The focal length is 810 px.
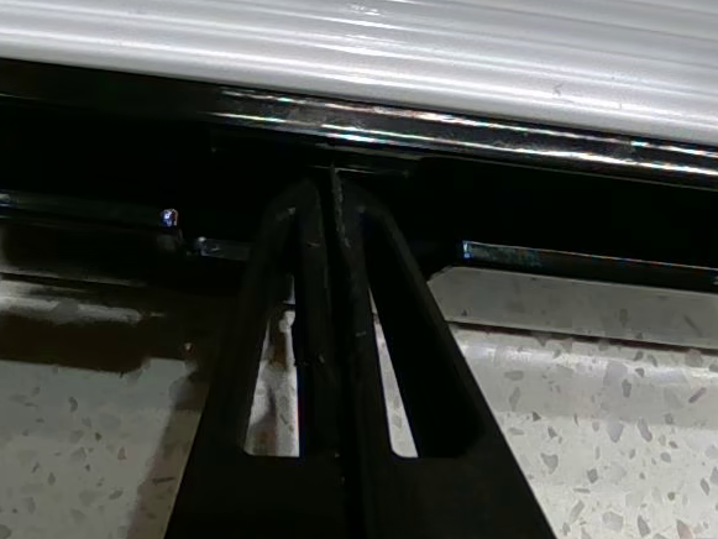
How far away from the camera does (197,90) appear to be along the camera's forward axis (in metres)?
0.115

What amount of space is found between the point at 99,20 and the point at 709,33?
9.8 cm

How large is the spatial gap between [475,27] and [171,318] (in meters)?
0.088

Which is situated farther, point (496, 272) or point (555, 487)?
point (555, 487)

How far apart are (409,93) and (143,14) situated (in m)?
0.042

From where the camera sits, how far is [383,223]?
119 millimetres

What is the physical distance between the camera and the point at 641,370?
7.50 inches

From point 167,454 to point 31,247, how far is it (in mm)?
55

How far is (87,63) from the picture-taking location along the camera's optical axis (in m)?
0.113

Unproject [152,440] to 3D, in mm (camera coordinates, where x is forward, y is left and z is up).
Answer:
(164, 43, -36)

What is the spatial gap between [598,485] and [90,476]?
108 millimetres

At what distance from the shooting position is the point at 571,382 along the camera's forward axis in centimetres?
18.6

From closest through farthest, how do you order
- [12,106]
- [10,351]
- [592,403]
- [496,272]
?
[12,106] → [496,272] → [10,351] → [592,403]

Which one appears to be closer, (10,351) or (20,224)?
(20,224)

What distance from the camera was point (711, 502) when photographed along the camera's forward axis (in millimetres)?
185

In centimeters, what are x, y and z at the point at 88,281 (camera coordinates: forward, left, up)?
(15.5, 5.4, -0.2)

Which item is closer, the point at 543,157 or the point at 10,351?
the point at 543,157

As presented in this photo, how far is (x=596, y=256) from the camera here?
0.482ft

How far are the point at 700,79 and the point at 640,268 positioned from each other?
0.031m

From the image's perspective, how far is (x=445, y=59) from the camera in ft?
0.411

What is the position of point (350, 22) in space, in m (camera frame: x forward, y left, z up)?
(0.124, 0.002, 0.038)

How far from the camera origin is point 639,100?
130 millimetres

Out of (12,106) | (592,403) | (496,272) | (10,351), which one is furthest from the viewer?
(592,403)
